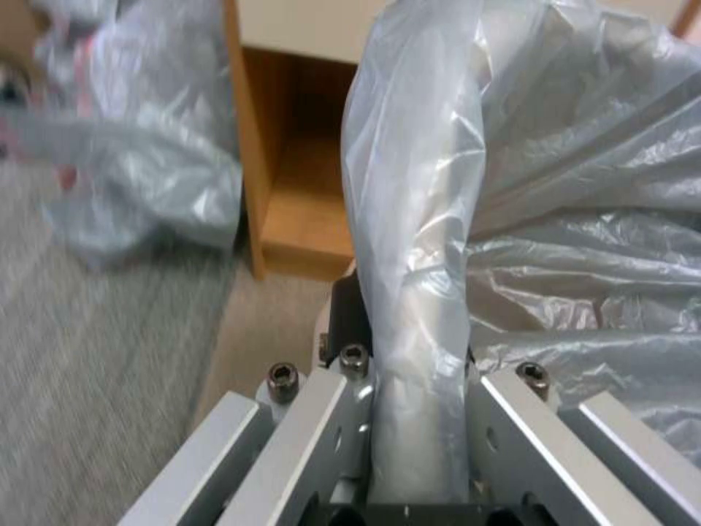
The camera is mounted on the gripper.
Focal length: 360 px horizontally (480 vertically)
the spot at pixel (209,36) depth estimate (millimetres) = 463
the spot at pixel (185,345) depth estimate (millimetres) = 474
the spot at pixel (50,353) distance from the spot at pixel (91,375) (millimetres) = 61
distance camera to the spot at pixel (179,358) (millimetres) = 465
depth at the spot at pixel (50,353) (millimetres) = 447
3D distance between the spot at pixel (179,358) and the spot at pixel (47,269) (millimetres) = 228
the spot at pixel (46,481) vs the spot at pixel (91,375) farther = spot at pixel (91,375)
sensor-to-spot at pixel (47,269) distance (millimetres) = 502
